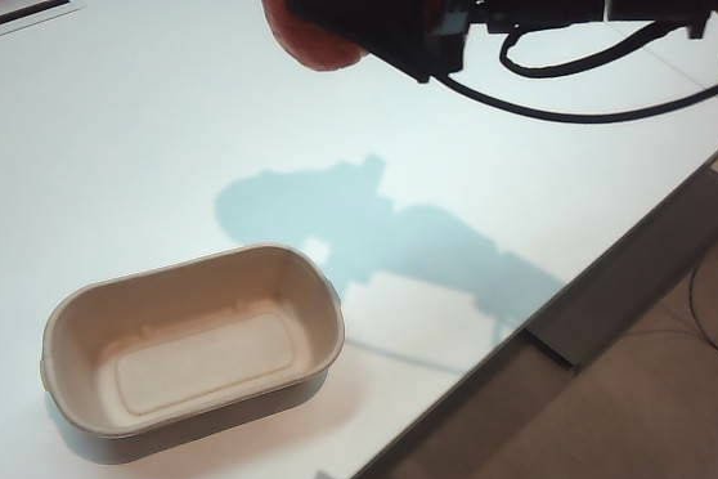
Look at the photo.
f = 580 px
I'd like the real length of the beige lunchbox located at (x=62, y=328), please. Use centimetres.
19.1 cm
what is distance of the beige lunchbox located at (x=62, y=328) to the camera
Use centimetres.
38.2 cm
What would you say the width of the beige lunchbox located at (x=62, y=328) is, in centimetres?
12.1 cm
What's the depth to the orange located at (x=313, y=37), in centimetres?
32.1 cm
